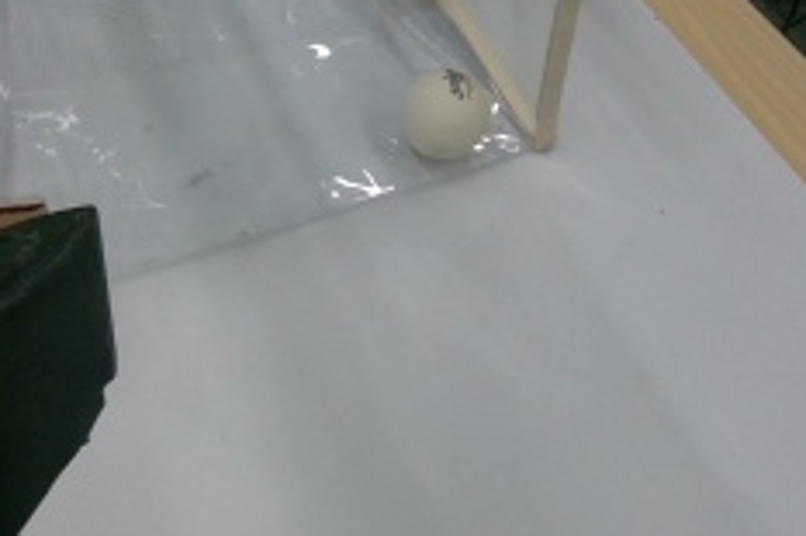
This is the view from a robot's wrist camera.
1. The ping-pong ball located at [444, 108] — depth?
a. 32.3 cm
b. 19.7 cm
a
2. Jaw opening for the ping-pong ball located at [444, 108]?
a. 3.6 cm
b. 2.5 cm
a
